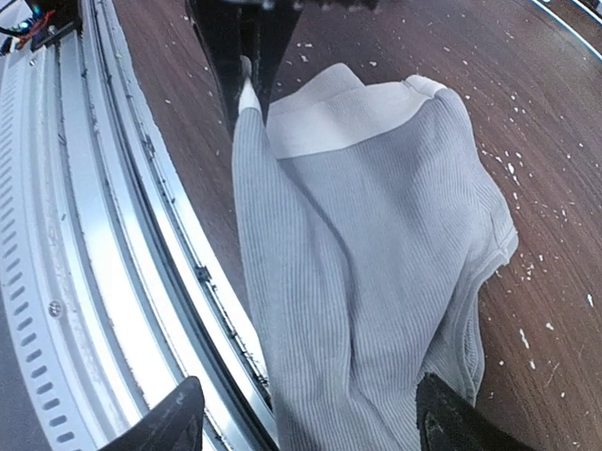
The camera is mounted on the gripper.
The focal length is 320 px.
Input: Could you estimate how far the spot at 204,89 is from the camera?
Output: 0.205 meters.
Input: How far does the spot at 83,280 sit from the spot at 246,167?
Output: 0.126 meters.
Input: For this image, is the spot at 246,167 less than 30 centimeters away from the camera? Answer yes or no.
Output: Yes.
